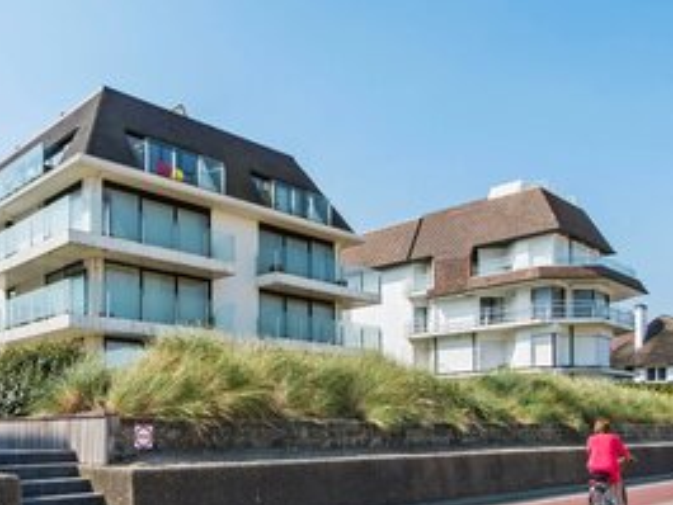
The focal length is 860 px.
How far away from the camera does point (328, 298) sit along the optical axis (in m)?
35.6

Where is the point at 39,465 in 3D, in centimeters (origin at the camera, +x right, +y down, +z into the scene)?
(-362, 262, 1018)

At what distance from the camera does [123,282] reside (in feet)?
85.8

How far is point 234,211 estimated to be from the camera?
102 feet

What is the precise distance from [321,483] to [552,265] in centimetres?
3662

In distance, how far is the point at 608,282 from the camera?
47.8 metres

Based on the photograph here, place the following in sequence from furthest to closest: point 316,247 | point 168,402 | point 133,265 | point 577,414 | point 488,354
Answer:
point 488,354 → point 316,247 → point 133,265 → point 577,414 → point 168,402

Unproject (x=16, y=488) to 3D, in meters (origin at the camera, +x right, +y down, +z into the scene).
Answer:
(-3.15, 2.35, 8.20)

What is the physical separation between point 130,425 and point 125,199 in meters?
16.7

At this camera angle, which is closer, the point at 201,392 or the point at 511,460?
the point at 201,392

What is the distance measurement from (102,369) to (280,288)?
2031cm

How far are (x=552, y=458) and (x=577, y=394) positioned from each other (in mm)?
5646

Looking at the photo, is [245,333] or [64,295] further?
[245,333]

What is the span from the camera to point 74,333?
24996 millimetres

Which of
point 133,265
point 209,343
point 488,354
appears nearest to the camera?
point 209,343

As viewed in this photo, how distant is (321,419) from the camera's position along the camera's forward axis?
45.7 ft

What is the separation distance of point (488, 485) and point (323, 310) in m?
20.1

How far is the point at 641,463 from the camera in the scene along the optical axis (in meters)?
22.0

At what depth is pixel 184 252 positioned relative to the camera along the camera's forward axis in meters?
28.2

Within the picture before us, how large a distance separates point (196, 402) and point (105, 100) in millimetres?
18366

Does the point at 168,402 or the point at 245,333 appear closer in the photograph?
the point at 168,402

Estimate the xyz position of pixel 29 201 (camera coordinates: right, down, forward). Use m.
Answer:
(-10.74, -1.73, 28.63)

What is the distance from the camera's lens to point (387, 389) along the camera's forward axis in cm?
1577
